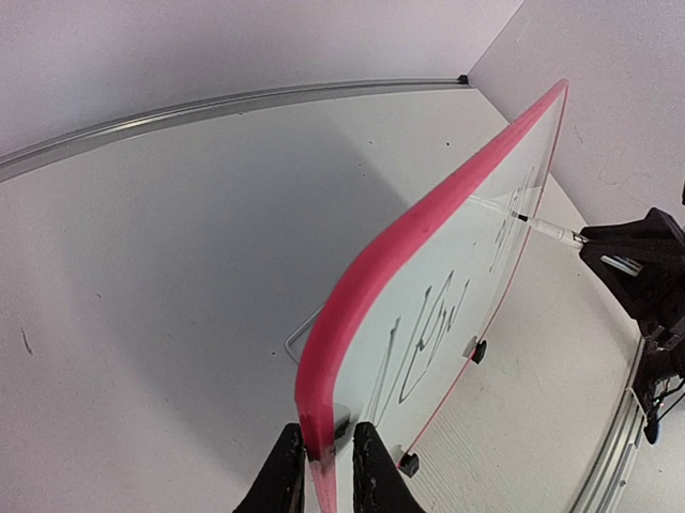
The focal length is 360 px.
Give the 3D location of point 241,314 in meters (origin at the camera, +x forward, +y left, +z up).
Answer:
(0.326, 0.085, -0.060)

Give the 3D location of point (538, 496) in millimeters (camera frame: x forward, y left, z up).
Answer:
(334, -258, -309)

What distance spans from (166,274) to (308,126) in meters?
0.29

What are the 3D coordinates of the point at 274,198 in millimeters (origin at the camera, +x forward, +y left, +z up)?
(406, 67, 59)

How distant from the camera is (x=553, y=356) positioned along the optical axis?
1.493 feet

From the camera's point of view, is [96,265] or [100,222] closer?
[96,265]

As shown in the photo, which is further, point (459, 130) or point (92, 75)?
point (459, 130)

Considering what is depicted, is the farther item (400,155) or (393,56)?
(393,56)

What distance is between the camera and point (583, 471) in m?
0.37

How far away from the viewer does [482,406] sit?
0.37 meters

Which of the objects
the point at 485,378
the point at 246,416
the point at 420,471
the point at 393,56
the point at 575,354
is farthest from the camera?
the point at 393,56

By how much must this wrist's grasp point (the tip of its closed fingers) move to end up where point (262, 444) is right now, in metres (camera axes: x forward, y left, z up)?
(0.182, 0.060, -0.113)

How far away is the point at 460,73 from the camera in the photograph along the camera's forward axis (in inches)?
32.97

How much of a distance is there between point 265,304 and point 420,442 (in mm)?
209

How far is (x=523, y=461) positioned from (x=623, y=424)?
0.928 ft

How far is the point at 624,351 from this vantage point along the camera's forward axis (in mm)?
544

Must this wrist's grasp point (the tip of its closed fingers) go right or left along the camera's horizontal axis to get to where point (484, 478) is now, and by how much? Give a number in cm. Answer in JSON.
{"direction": "right", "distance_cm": 16.7}

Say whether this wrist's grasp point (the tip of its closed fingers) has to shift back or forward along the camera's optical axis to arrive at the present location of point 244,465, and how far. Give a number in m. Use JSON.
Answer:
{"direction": "forward", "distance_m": 0.167}

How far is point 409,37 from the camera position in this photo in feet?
1.98

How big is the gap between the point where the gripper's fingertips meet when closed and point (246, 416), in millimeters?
222

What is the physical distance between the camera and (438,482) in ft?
1.01

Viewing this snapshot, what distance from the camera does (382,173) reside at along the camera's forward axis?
0.50 metres

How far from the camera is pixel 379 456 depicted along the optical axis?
7.1 centimetres

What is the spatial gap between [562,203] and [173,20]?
2.626ft

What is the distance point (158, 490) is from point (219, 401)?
0.10 m

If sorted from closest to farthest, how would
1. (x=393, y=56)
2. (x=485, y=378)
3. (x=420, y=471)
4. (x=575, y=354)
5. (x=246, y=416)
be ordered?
(x=246, y=416), (x=420, y=471), (x=485, y=378), (x=575, y=354), (x=393, y=56)

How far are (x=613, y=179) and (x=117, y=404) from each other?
0.96 metres
